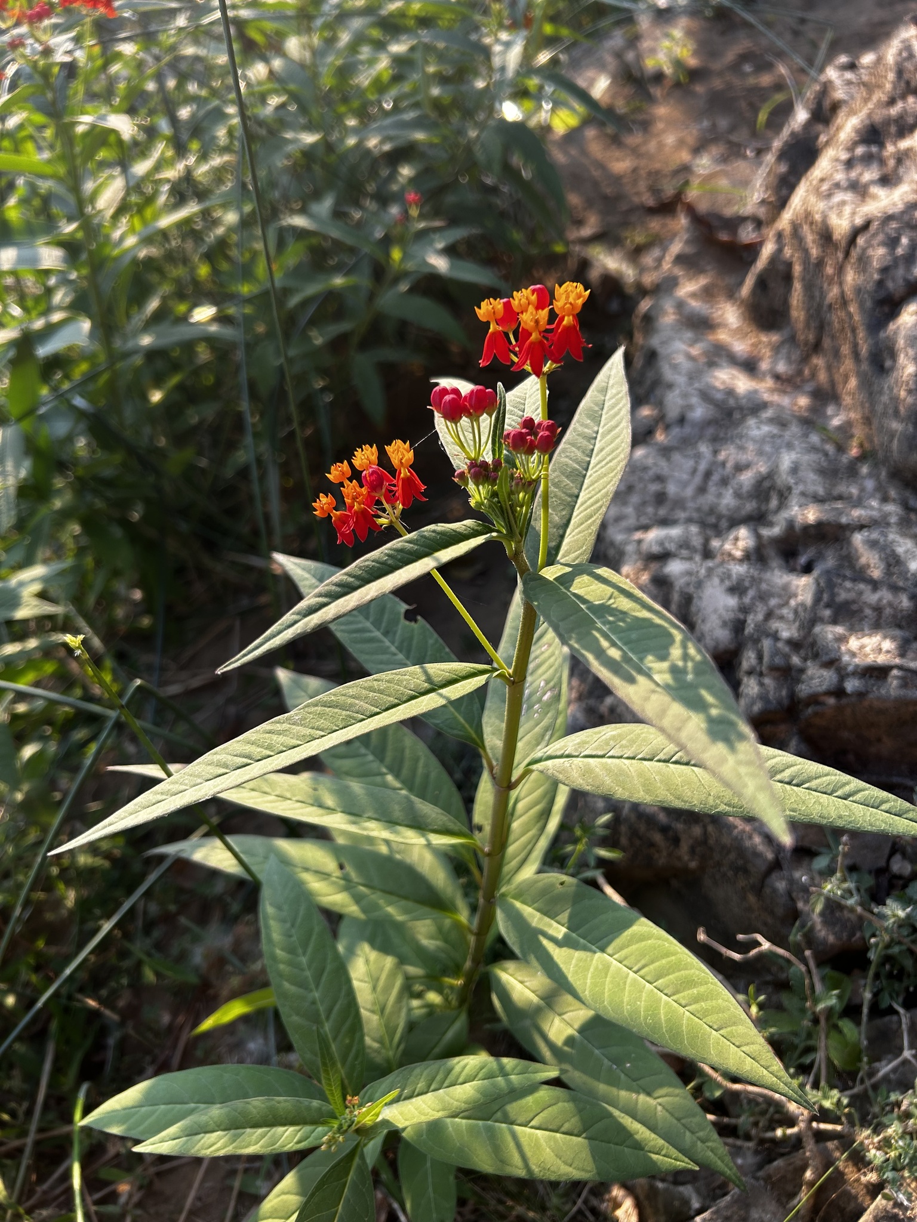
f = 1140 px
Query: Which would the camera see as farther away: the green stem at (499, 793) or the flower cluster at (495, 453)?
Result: The green stem
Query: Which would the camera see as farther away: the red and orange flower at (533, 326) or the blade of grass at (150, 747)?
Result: The blade of grass
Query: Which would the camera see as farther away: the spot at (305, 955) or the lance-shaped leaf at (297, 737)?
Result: The spot at (305, 955)
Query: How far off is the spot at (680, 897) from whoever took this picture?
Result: 46.7 centimetres
